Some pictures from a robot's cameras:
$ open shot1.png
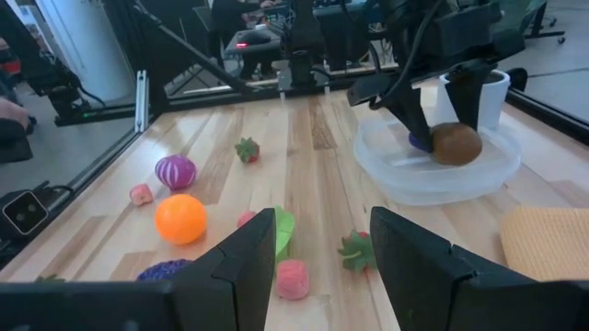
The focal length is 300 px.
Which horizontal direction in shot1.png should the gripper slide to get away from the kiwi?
Left.

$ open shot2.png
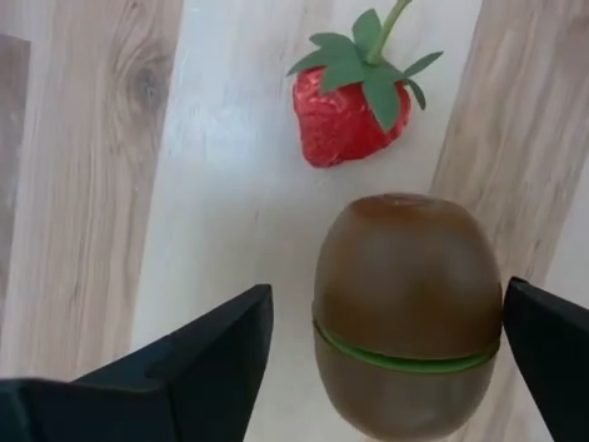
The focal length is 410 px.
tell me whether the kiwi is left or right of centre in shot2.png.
Right.

